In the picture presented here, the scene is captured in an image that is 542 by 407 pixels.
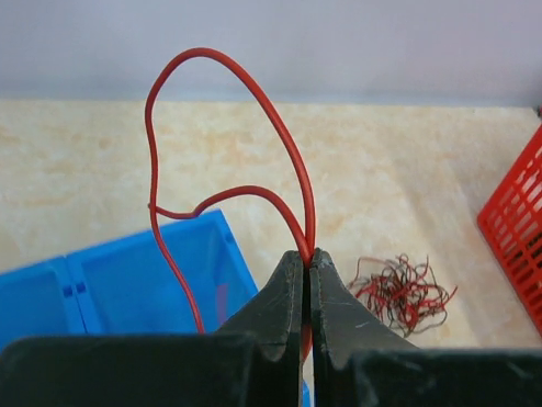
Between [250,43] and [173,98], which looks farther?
[173,98]

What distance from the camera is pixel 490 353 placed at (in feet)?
0.104

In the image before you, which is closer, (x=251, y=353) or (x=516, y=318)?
(x=251, y=353)

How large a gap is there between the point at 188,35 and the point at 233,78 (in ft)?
0.335

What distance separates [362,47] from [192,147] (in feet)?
1.053

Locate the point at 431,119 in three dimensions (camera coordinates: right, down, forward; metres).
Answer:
(0.305, -0.161, 0.791)

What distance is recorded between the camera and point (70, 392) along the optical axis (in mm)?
33

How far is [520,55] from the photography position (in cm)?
77.2

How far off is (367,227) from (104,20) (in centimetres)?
45.7

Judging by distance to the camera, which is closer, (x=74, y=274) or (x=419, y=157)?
(x=74, y=274)

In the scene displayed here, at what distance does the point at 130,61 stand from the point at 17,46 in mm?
140

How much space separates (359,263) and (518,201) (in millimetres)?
235

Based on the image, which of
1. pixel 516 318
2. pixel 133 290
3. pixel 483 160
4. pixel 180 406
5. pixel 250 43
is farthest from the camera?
pixel 483 160

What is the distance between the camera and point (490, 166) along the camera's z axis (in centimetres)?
74.5

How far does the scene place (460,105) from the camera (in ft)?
2.731

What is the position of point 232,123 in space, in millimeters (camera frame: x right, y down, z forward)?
(-61, -127, 691)

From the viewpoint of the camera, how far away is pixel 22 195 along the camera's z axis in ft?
1.822

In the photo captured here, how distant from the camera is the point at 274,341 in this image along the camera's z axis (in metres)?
0.075

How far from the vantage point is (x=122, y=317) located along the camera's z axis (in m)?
0.484

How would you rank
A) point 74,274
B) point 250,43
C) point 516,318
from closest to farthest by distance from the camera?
point 74,274, point 516,318, point 250,43

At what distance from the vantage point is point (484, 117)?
825 millimetres

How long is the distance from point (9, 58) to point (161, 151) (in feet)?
0.768

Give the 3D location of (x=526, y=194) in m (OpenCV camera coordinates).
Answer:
(0.341, -0.012, 0.544)
